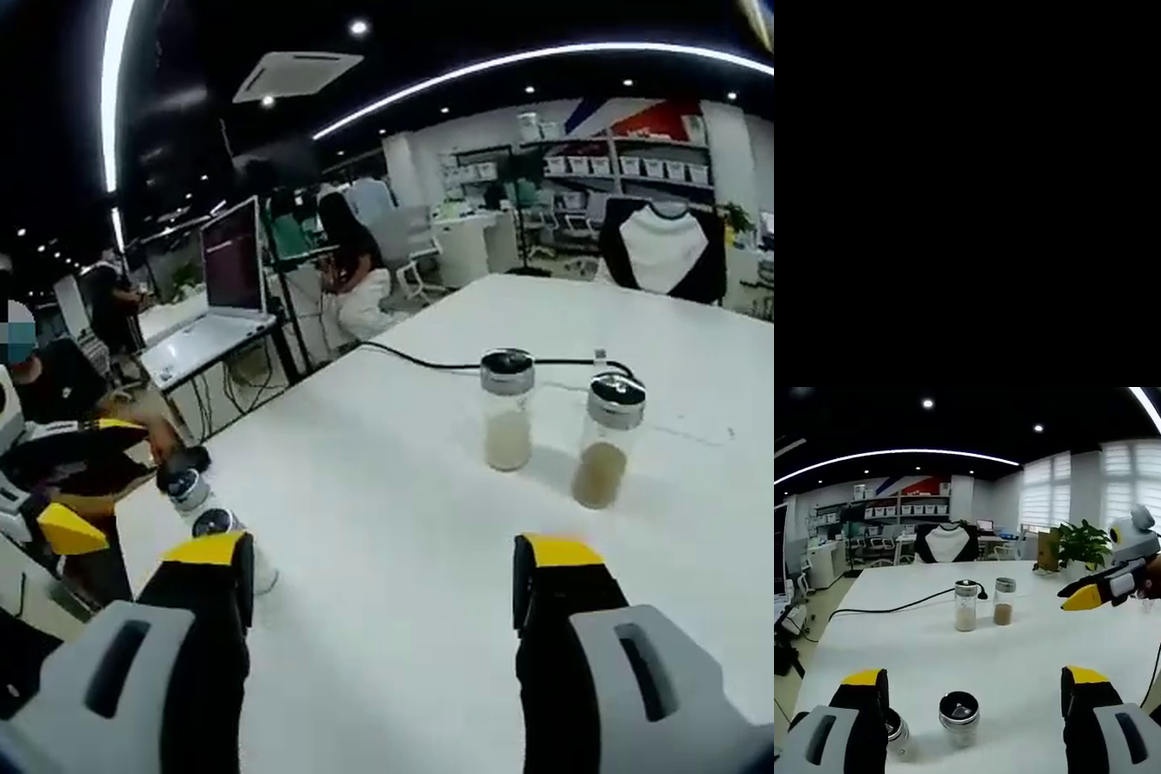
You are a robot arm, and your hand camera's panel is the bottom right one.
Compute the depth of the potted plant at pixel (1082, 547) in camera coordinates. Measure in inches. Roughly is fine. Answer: 33 inches
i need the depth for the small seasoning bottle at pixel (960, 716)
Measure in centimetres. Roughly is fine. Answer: 15 centimetres
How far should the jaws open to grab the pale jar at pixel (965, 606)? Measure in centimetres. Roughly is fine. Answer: 5 centimetres
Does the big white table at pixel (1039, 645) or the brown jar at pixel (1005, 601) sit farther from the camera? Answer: the brown jar
